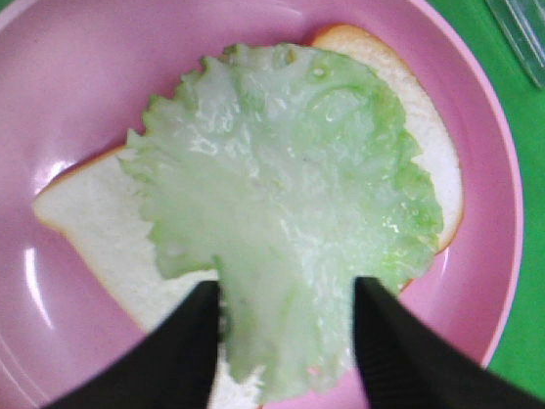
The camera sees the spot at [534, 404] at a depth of 6.7 cm.
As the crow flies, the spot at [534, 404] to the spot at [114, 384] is 6.1 cm.
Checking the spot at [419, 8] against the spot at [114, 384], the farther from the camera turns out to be the spot at [419, 8].
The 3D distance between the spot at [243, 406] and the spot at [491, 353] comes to 9.8 cm.
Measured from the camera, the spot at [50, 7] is 13.9 cm away.
